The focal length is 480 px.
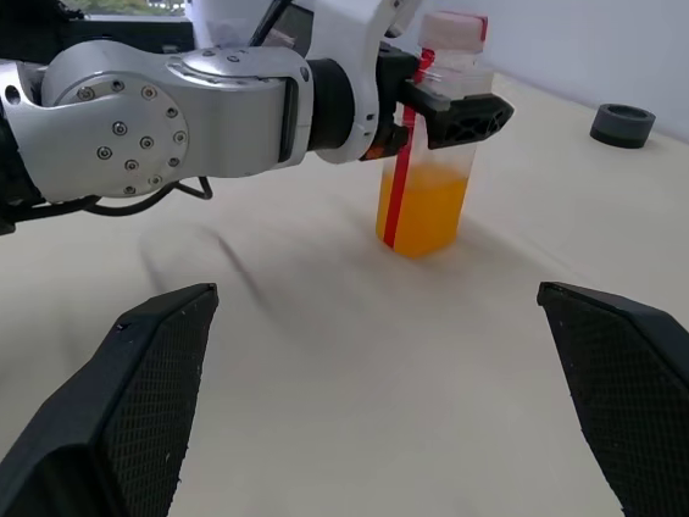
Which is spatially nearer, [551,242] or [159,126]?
[159,126]

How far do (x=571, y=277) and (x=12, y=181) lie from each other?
1.146 feet

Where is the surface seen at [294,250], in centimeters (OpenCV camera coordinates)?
(-3.7, -0.6, 35.8)

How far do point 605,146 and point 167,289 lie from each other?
55.0cm

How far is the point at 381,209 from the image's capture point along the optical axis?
36.6 cm

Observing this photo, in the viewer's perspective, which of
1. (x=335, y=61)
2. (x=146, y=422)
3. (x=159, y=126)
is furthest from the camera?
(x=335, y=61)

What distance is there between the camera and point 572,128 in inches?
25.47

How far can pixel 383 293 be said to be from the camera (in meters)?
0.325

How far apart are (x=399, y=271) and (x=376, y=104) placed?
13.1cm

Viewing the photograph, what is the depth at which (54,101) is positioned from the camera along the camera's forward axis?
18.7 centimetres

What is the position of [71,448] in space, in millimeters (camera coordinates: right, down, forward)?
(-32, 22, 55)

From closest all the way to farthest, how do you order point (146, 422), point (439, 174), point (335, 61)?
point (146, 422), point (335, 61), point (439, 174)

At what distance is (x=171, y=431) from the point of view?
75 mm

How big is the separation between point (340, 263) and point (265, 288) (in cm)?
6.1

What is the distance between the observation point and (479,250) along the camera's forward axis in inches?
14.91

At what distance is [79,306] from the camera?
29.2 cm

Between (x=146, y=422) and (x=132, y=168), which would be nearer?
(x=146, y=422)

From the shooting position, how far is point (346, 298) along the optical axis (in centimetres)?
31.8

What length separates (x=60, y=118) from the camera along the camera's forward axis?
18.4cm

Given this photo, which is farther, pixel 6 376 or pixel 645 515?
pixel 6 376

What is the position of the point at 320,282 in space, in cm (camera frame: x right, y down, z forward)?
(-1.7, 1.6, 32.9)

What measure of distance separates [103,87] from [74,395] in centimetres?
16.3

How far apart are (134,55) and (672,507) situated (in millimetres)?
225
